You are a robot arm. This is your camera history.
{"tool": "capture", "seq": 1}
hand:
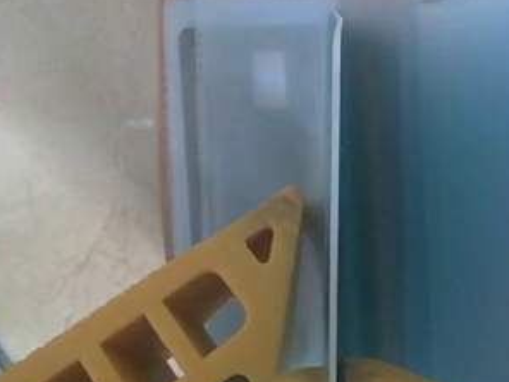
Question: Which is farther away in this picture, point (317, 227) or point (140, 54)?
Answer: point (140, 54)

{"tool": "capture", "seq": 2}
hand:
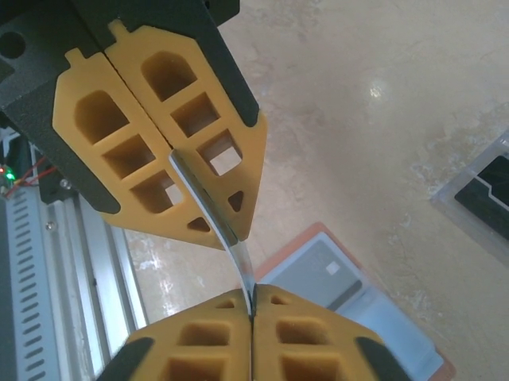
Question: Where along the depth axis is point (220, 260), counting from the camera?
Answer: roughly 308mm

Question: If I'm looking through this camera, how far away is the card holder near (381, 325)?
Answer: roughly 254mm

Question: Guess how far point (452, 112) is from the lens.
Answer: roughly 337mm

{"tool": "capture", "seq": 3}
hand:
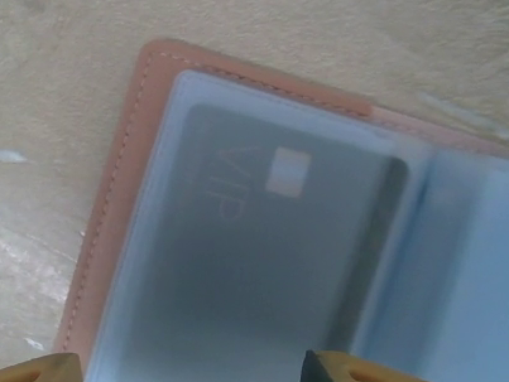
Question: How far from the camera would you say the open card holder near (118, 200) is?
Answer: roughly 128mm

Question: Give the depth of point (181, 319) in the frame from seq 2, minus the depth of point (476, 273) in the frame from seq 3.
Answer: -53mm

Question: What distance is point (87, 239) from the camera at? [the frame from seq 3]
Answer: roughly 129mm

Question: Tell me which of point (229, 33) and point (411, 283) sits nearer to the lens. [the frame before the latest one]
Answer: point (411, 283)

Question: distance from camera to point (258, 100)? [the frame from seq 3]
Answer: roughly 121mm

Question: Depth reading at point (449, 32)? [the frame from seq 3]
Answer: roughly 127mm

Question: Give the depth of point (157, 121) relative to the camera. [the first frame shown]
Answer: roughly 180mm

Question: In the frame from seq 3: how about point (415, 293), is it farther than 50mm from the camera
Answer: yes

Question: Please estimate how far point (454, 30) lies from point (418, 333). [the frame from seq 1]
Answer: roughly 52mm

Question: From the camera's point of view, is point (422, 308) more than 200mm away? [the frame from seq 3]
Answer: no

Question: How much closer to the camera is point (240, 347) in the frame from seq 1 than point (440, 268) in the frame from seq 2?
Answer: 171mm

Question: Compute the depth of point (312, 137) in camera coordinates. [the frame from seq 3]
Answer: roughly 121mm

